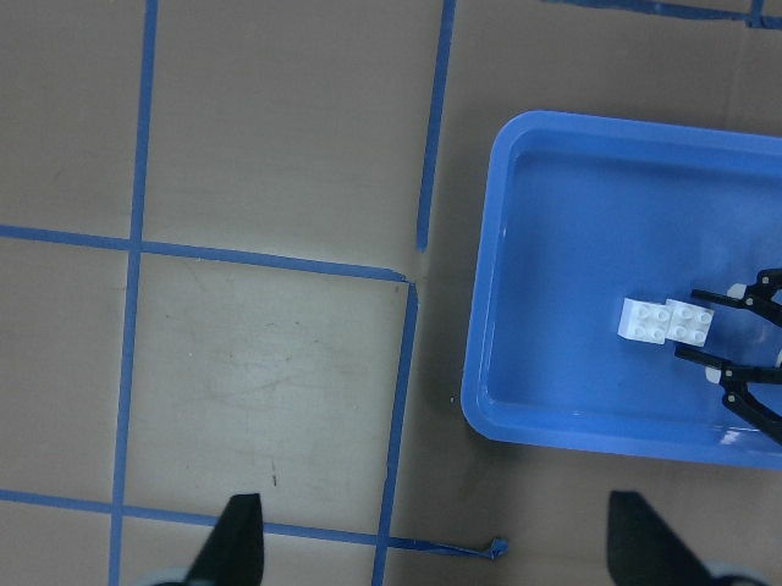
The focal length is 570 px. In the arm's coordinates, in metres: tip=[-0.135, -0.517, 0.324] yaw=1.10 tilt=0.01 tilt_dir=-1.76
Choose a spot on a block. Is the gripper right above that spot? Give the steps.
Block: at (644, 320)
Where the gripper would land: (414, 319)
Error right in the picture ≈ 0.188 m
Error up in the picture ≈ 0.003 m
Picture right, in the arm's axes = (cos(yaw), sin(yaw)) = (cos(1.10), sin(1.10)) = (0.454, 0.891)
Picture up, in the arm's axes = (-sin(yaw), cos(yaw)) = (-0.891, 0.454)
Move = error right · picture right + error up · picture up = 0.188 · (0.454, 0.891) + 0.003 · (-0.891, 0.454) = (0.083, 0.169) m
Goal = tip + move = (-0.135, -0.517) + (0.083, 0.169) = (-0.052, -0.348) m
Distance to move = √(0.083² + 0.169²) = 0.188 m
Lined up (within 0.02 m)? 0.188 ≥ 0.02, so no
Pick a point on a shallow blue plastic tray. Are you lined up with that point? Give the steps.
Shallow blue plastic tray: at (606, 210)
Where the gripper would land: (414, 319)
Error right in the picture ≈ 0.162 m
Error up in the picture ≈ 0.092 m
Picture right, in the arm's axes = (cos(yaw), sin(yaw)) = (cos(1.10), sin(1.10)) = (0.454, 0.891)
Picture up, in the arm's axes = (-sin(yaw), cos(yaw)) = (-0.891, 0.454)
Move = error right · picture right + error up · picture up = 0.162 · (0.454, 0.891) + 0.092 · (-0.891, 0.454) = (-0.008, 0.186) m
Goal = tip + move = (-0.135, -0.517) + (-0.008, 0.186) = (-0.143, -0.331) m
Distance to move = √((-0.008)² + 0.186²) = 0.186 m
Lined up (within 0.02 m)? 0.186 ≥ 0.02, so no
